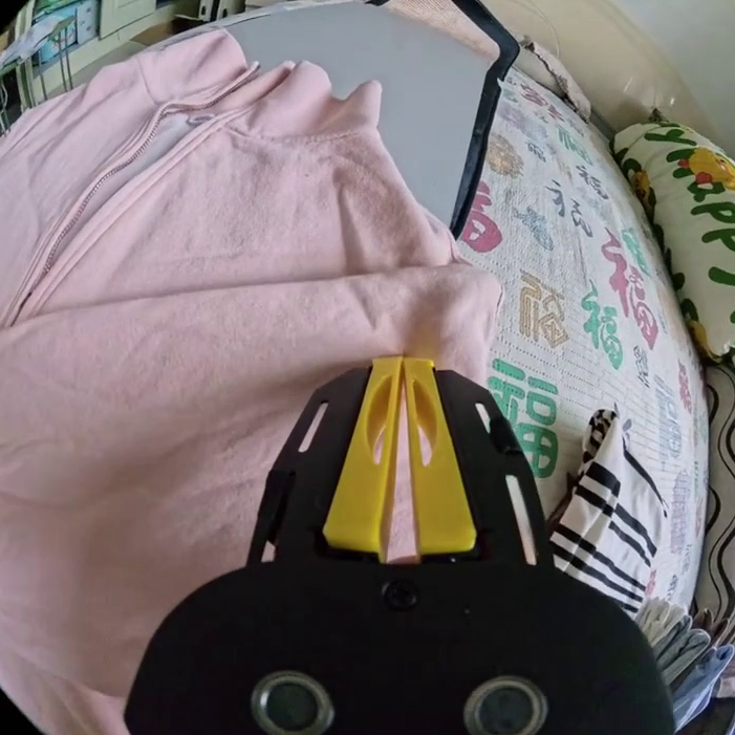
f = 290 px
The surface at column 447, row 488 sits 0.067 m from the camera.
The depth at the surface at column 290, row 284 is 0.177 m.
distance from the surface at column 368, row 126 to the surface at column 642, row 379 is roughly 0.532 m
From the viewpoint of this photo, the surface at column 642, row 379 is 0.351 m away.
The distance between the lens and the surface at column 326, row 261 is 0.201 m.
The surface at column 334, row 352 lies at roughly 0.177 m from the camera.
When the surface at column 295, row 350 and the surface at column 368, row 126 are compared by camera distance, the farther is the surface at column 368, row 126.
distance from the surface at column 290, row 284 to the surface at column 295, row 350 is roughly 0.042 m
